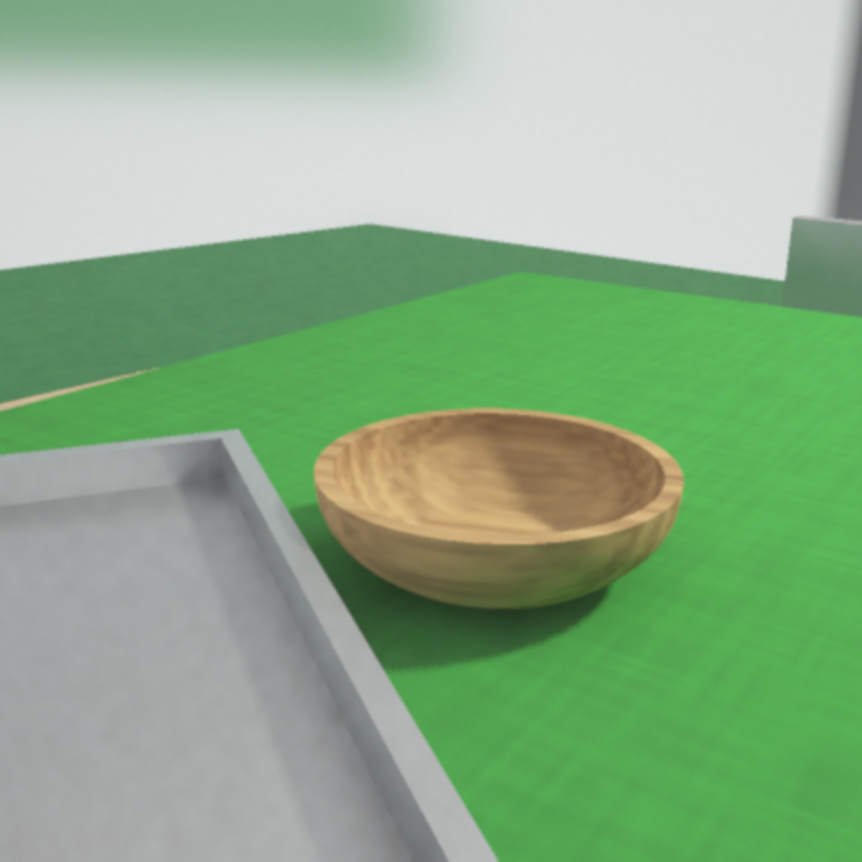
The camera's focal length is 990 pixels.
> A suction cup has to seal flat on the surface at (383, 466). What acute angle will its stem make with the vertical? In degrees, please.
66 deg
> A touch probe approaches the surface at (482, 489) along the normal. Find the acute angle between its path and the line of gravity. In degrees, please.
39 deg
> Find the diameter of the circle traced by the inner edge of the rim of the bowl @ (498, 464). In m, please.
0.09 meters
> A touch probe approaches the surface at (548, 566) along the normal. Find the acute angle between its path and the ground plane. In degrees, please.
11 deg
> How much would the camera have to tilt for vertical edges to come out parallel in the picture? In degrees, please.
19 deg
